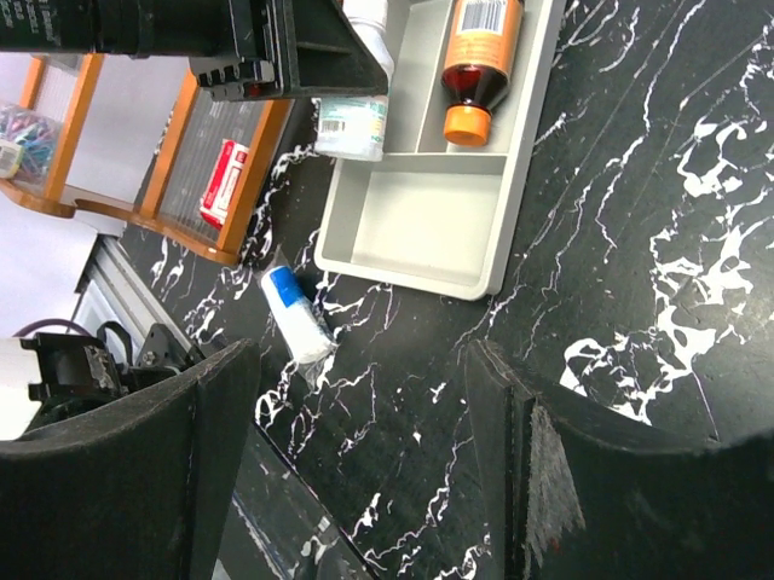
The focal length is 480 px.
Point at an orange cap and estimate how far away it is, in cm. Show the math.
Position in the image: (468, 123)
Endpoints: (445, 122), (489, 129)
Apparent size = √((489 − 445)² + (129 − 122)²) = 45 px
Actual size ≈ 2.8 cm
Distance from the camera = focal length × actual size / apparent size = 480 × 2.8 / 45 = 29.9 cm
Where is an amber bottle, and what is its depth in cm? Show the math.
Position in the image: (485, 24)
Endpoints: (445, 64), (509, 76)
Apparent size = √((509 − 445)² + (76 − 64)²) = 65 px
Actual size ≈ 4.1 cm
Distance from the camera = focal length × actual size / apparent size = 480 × 4.1 / 65 = 30.3 cm
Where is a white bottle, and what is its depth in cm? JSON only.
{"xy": [353, 121], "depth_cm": 29.4}
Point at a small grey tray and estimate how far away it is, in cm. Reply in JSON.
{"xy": [423, 220], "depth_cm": 34.6}
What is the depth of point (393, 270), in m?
0.36
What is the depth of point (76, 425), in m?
0.08
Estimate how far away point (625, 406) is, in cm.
25.3
